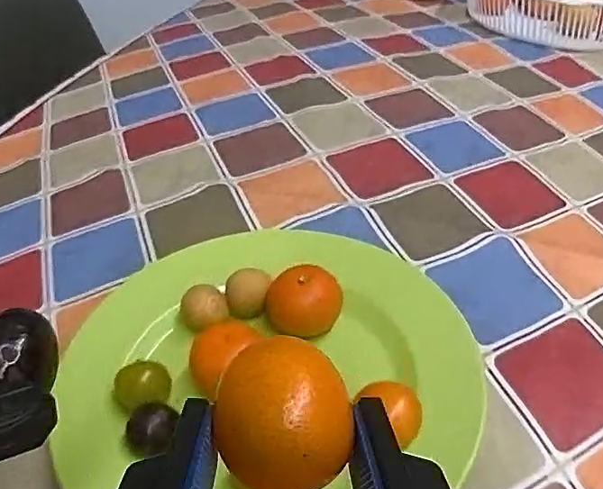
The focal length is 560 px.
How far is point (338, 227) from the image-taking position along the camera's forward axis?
38.5cm

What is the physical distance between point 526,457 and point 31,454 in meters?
0.258

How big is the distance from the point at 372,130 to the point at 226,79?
0.204m

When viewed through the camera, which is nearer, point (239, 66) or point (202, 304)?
point (202, 304)

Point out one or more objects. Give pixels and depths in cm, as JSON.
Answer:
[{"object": "orange", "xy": [284, 414], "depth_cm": 10.6}, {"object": "plum", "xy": [6, 348], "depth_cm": 12.2}, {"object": "green fruit", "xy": [143, 381], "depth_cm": 26.3}]

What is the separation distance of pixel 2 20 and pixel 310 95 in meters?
0.787

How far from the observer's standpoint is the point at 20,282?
36.9 centimetres

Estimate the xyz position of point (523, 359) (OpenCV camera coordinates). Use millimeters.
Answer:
(124, 63, 289)

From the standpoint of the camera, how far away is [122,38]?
1392 mm

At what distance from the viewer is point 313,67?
60.7 cm

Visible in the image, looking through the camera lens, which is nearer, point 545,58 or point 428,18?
point 545,58

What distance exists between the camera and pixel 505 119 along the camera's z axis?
1.620 feet

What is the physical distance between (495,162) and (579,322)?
17.6 centimetres

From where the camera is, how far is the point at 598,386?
269 millimetres

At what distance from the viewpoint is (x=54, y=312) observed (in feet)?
1.127

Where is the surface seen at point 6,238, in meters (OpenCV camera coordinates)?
(-0.242, -0.007, 0.414)

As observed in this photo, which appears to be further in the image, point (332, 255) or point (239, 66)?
point (239, 66)

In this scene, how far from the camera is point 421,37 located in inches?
26.45
